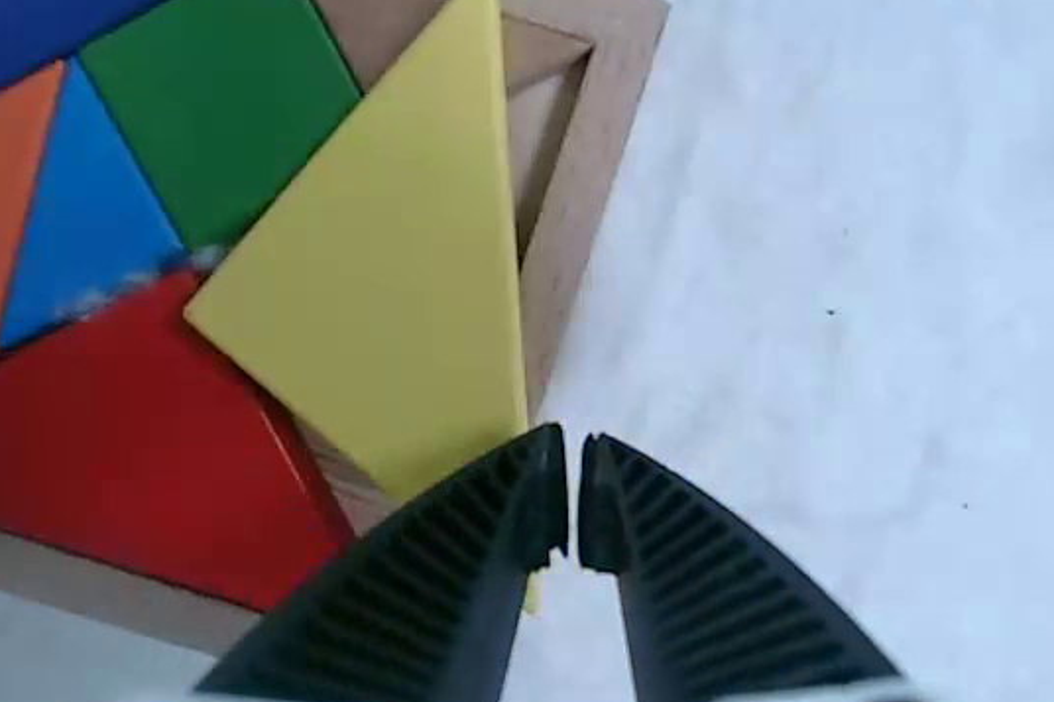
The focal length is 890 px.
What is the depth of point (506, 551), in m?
0.107
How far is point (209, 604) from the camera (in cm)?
14.5
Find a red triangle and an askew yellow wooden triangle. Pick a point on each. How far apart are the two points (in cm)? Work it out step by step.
Red triangle: pixel (120, 445), depth ≈ 14.1 cm
Askew yellow wooden triangle: pixel (364, 301), depth ≈ 13.7 cm
Offset across the image ≈ 4.5 cm
Depth offset = 14.1 − 13.7 = 0.4 cm
Straight-line distance = √(offset across the image² + depth offset²) = √(4.5² + 0.4²) = 4.5 cm
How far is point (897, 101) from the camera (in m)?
0.153
